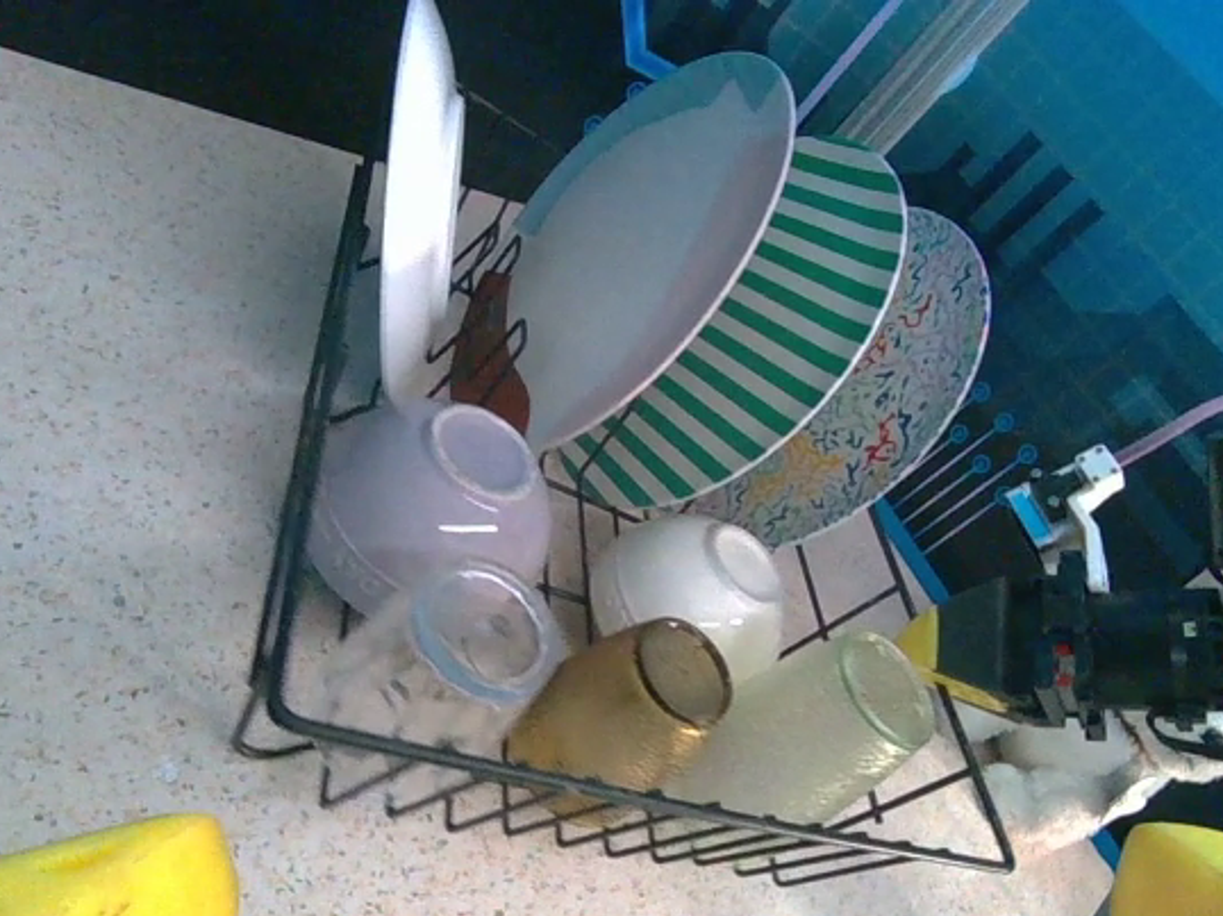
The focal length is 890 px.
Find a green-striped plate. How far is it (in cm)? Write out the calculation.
Pixel: (760, 369)
Opposite edges: (630, 505), (891, 169)
Apparent size = sqrt((891 - 630)^2 + (505 - 169)^2) = 425 px
Real size ≈ 21.7 cm
Distance = focal length * real size / apparent size = 890 * 21.7 / 425 = 45.4 cm
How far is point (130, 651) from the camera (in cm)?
32.6
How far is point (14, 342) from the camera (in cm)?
37.0
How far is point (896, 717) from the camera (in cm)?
36.6
